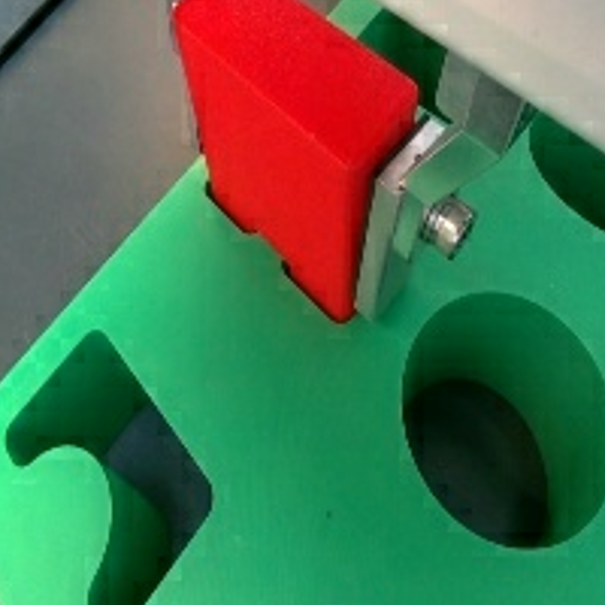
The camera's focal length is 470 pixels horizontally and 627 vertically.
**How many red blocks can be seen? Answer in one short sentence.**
There is one red block.

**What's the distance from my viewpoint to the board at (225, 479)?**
about 127 millimeters

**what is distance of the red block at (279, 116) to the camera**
about 107 millimeters

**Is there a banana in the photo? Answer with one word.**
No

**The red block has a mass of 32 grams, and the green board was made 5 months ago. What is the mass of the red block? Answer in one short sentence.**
The red block has a mass of 32 grams.

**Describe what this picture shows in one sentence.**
A metal gripper holds a red block at a slot in a green board that has several cut-out holes, with a dark grey surface beside it.

